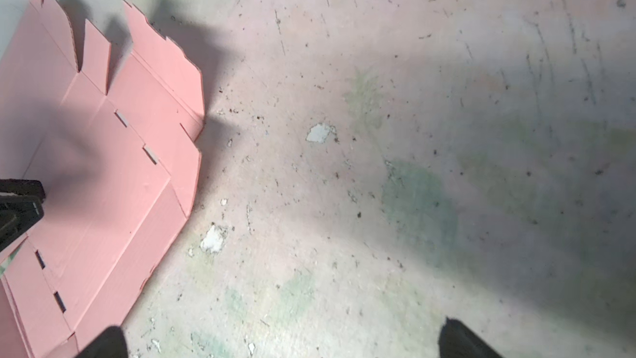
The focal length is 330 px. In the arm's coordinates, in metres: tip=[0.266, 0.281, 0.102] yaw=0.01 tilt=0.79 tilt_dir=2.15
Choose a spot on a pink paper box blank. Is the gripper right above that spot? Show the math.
Pink paper box blank: at (98, 138)
Spot straight below the gripper: (355, 284)
Offset right in the image ≈ -0.212 m
Offset up in the image ≈ 0.092 m
Image right, in the arm's axes = (cos(yaw), sin(yaw)) = (cos(0.01), sin(0.01)) = (1.000, 0.010)
Image up, in the arm's axes = (-sin(yaw), cos(yaw)) = (-0.010, 1.000)
Move = offset right × image right + offset up × image up = -0.212 × (1.000, 0.010) + 0.092 × (-0.010, 1.000) = (-0.213, 0.090) m
Goal = tip + move = (0.266, 0.281) + (-0.213, 0.090) = (0.053, 0.371) m
Length of the move = √((-0.213)² + 0.090²) = 0.231 m
Lined up (within 0.02 m)? 0.231 ≥ 0.02, so no
